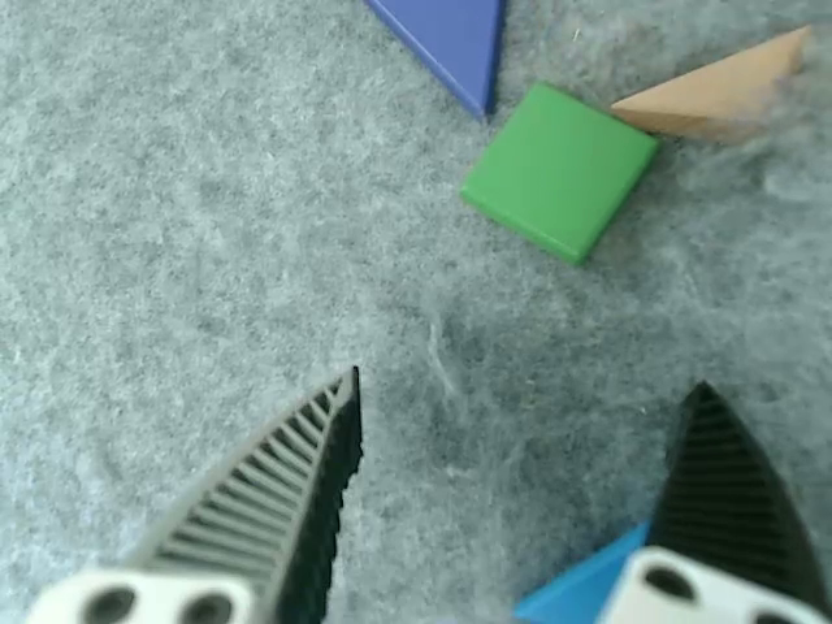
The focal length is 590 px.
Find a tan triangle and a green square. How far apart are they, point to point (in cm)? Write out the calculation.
Tan triangle: at (722, 91), depth ≈ 13.8 cm
Green square: at (559, 170), depth ≈ 14.3 cm
Difference in the image plane ≈ 4.1 cm
Depth difference = 14.3 - 13.8 = 0.5 cm
Distance = √(difference in the image plane² + depth difference²) = √(4.1² + 0.5²) = 4.1 cm
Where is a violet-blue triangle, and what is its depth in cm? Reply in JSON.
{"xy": [449, 31], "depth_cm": 15.8}
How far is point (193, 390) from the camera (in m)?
0.168
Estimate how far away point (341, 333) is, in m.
0.160
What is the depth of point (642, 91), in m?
0.144
